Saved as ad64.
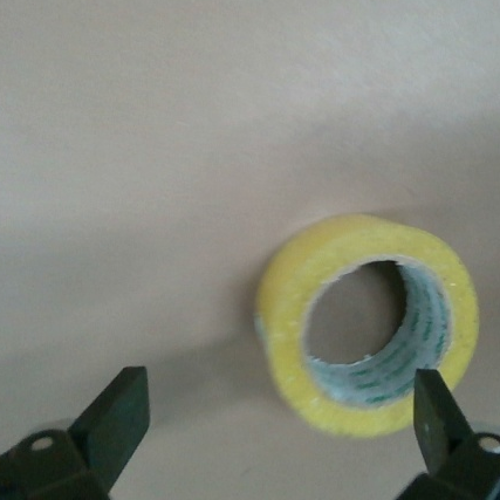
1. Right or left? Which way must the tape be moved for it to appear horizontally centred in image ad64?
left
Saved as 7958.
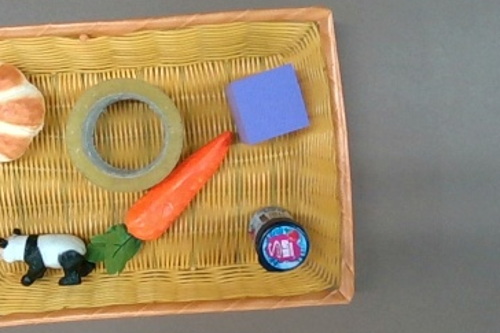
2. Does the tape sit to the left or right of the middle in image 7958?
left
